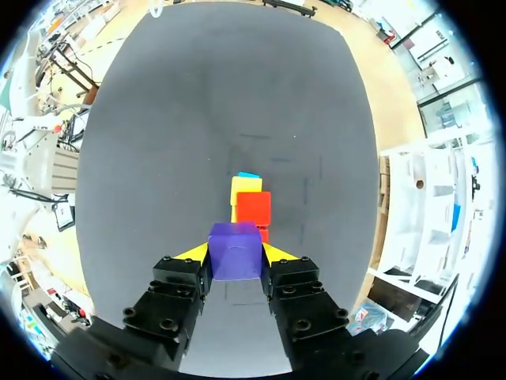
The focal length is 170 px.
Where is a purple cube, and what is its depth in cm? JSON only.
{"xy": [234, 241], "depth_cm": 9.5}
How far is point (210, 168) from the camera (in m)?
0.257
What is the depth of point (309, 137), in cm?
27.9
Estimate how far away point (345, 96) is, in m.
0.296
